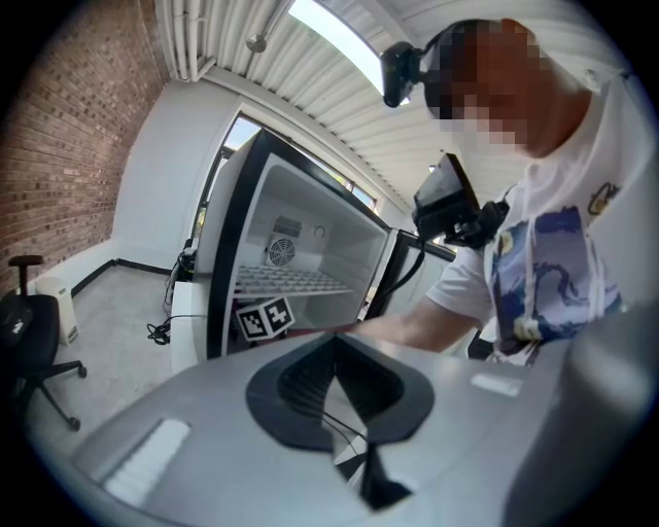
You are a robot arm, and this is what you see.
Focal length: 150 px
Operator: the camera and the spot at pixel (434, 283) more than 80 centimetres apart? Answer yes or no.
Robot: no
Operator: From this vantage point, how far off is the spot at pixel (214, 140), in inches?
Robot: Depth: 55.0 inches.
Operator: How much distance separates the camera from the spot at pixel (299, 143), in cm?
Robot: Around 222.5 centimetres.
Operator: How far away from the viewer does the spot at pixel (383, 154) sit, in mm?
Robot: The depth is 2275 millimetres.
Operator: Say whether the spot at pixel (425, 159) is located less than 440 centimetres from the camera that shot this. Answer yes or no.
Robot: yes
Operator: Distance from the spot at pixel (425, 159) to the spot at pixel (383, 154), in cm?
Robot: About 70.8 centimetres.
